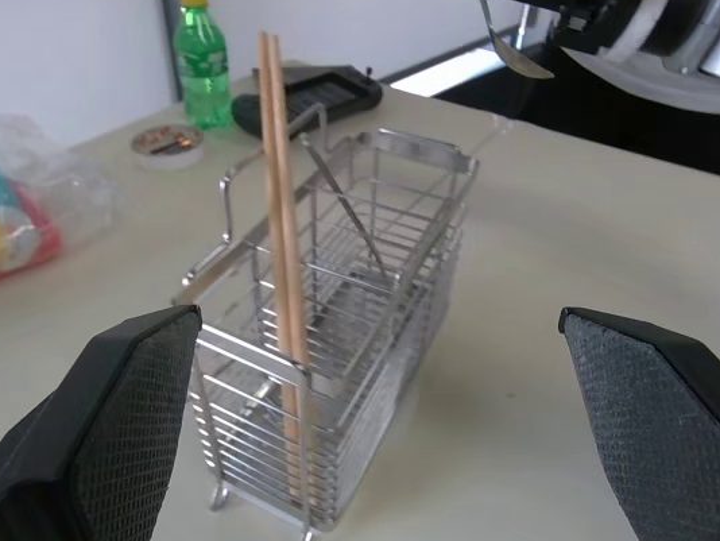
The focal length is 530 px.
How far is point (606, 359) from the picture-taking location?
0.087 metres

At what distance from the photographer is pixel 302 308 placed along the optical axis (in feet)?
0.843

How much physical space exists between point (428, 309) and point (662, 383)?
0.258 m

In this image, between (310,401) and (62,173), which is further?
(62,173)

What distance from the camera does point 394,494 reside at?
0.308 metres

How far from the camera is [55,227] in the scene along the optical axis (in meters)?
0.463

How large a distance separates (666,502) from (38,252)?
1.618ft

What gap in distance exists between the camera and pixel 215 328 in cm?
20.7

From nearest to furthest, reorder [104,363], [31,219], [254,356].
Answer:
1. [104,363]
2. [254,356]
3. [31,219]

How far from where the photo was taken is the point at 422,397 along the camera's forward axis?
0.364 metres

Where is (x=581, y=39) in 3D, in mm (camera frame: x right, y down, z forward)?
(128, -133, 317)

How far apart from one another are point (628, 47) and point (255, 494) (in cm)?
32.5

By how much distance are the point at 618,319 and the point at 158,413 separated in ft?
0.248

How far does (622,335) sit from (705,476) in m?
0.023

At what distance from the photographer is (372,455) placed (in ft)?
1.061

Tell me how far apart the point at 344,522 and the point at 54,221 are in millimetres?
362

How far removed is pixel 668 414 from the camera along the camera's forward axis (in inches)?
2.84

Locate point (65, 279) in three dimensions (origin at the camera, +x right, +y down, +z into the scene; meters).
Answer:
(-0.253, 0.008, 0.445)

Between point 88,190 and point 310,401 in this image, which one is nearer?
point 310,401

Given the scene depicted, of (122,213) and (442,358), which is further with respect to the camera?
(122,213)

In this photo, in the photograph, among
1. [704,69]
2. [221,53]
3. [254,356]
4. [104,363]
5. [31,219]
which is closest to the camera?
[104,363]

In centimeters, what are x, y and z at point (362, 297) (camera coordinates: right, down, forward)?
(0.1, 2.1, 40.8)

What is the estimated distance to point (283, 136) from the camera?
0.803ft
